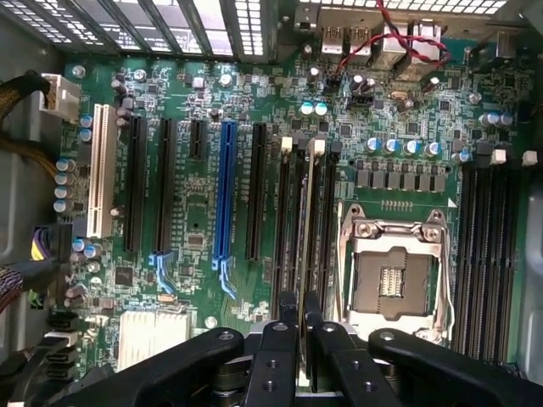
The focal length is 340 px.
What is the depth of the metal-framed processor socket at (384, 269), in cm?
23.2
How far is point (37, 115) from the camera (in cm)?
21.3
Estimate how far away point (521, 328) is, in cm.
22.4
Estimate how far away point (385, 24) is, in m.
0.197
